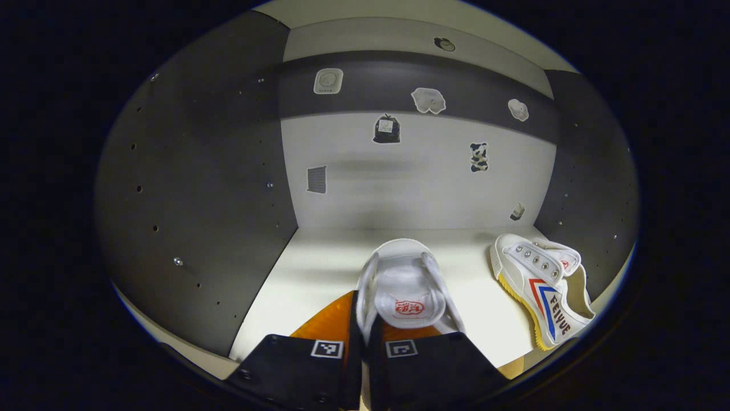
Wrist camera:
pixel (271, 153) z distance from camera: 20 cm.
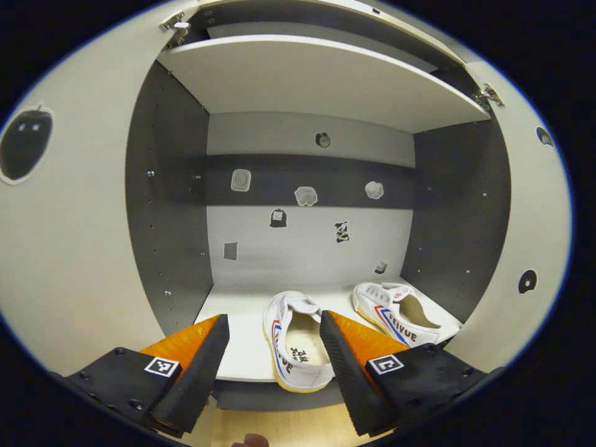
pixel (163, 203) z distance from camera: 19 cm.
